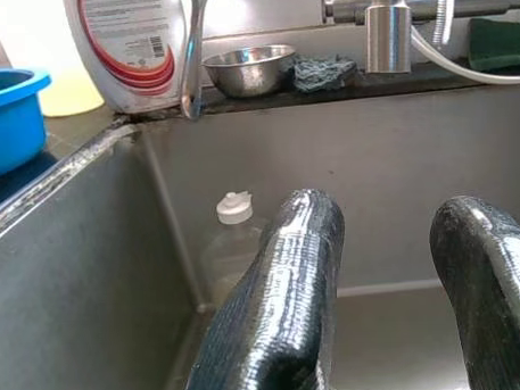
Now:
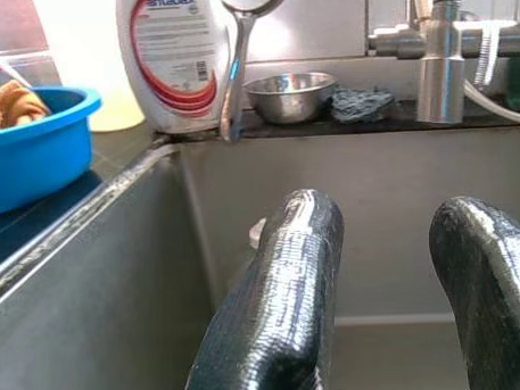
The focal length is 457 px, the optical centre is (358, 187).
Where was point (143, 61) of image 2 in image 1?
[95, 39]
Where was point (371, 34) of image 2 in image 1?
[328, 1]
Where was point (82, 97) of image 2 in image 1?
[29, 75]
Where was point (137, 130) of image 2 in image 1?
[96, 112]
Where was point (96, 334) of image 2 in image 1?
[60, 314]
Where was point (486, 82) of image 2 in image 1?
[444, 41]
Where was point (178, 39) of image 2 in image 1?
[129, 14]
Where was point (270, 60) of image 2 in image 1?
[229, 35]
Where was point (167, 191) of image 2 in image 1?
[131, 171]
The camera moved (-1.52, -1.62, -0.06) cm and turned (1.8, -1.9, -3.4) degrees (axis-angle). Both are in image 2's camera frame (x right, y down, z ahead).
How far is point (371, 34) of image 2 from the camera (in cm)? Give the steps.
In image 1: (328, 1)
Lens distortion: small
Corrected for the turn = (328, 1) rotated by (-1.8, 1.9, 3.4) degrees = (354, 17)
Parallax in x = 354 − 371 = -17 px
Pixels from centre = 354 − 358 = -4 px
Depth = (focal length × move right − pixels from centre × move ahead) / parallax = (457 × (-1.52) − (-4) × (-0.06)) / (-17) = (-694.64 − 0.24) / (-17) = -694.88 / (-17) = 40.9 cm
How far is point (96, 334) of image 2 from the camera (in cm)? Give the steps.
In image 1: (60, 314)
Lens distortion: small
Corrected for the turn = (60, 314) rotated by (-1.8, 1.9, 3.4) degrees = (71, 309)
Parallax in x = 71 − 96 = -25 px
Pixels from centre = 71 − 358 = -287 px
Depth = (focal length × move right − pixels from centre × move ahead) / parallax = (457 × (-1.52) − (-287) × (-0.06)) / (-25) = (-694.64 − 17.22) / (-25) = -711.86 / (-25) = 28.5 cm
